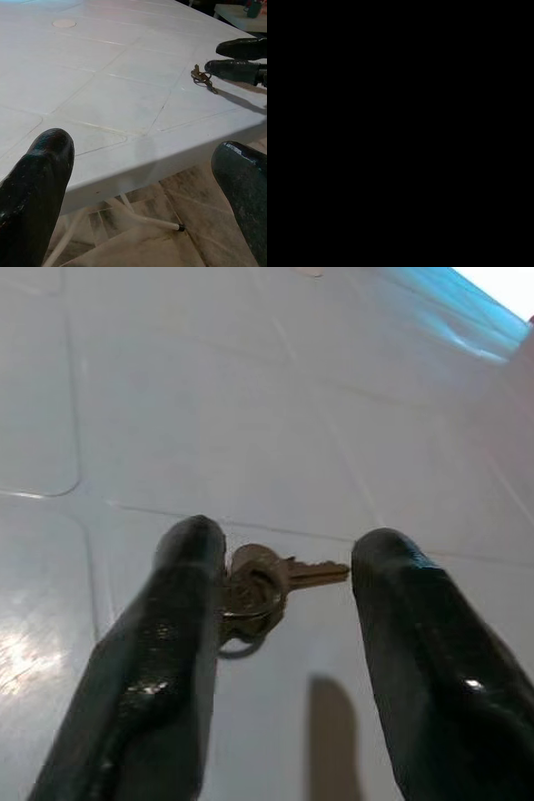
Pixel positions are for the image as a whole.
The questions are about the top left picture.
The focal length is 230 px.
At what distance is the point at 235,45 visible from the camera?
0.958 feet

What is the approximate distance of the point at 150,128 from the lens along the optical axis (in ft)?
0.825

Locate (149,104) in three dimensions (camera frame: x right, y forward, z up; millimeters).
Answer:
(20, 283, 36)

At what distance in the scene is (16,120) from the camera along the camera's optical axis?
243 millimetres

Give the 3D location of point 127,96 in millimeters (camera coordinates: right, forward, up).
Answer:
(-8, 292, 48)

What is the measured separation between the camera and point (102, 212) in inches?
35.82

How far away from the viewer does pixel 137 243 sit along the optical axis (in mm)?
846

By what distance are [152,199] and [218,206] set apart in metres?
0.292

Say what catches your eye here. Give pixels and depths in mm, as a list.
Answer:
- keys (202,77): 332 mm

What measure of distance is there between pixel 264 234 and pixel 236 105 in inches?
10.01

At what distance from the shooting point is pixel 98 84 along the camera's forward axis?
1.012ft

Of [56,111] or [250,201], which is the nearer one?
[250,201]

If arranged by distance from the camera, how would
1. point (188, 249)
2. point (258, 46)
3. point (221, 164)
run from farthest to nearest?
point (188, 249)
point (258, 46)
point (221, 164)

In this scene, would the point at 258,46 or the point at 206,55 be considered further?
the point at 206,55

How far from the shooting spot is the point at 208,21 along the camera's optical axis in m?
0.577

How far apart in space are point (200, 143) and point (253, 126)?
3.16 inches

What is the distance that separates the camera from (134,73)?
339 millimetres
